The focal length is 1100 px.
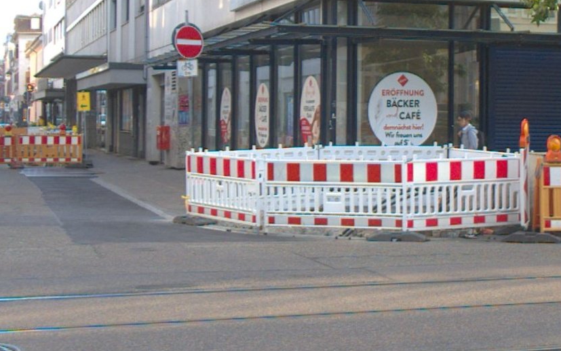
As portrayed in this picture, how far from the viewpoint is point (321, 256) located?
12.9m

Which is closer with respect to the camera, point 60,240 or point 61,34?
point 60,240

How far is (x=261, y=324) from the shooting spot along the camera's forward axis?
8.45m

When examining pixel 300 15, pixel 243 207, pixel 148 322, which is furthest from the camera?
pixel 300 15

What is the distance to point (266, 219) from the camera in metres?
17.8

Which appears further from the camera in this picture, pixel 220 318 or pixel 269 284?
pixel 269 284

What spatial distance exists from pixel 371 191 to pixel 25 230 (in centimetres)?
556

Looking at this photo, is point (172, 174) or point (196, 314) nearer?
point (196, 314)

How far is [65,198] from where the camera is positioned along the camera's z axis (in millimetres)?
23529

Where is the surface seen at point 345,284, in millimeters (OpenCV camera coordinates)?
(619, 986, 10457)

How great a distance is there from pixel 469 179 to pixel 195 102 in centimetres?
1840

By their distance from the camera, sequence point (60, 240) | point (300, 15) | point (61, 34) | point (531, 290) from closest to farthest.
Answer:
point (531, 290) < point (60, 240) < point (300, 15) < point (61, 34)

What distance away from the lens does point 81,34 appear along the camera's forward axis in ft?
215

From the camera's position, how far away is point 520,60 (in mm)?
21280

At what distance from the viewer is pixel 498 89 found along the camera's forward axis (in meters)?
21.3

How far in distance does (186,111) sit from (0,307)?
23.8 m

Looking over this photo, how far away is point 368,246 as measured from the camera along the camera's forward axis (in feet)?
46.4

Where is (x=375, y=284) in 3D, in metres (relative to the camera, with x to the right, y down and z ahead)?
(0.89, 0.98, 10.32)

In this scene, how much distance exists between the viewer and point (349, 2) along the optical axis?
2028 centimetres

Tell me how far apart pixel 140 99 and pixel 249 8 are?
57.1 feet

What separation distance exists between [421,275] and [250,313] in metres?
2.74

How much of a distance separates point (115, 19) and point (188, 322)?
4250 cm

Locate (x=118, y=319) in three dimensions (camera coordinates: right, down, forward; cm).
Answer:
(-128, 108, 884)
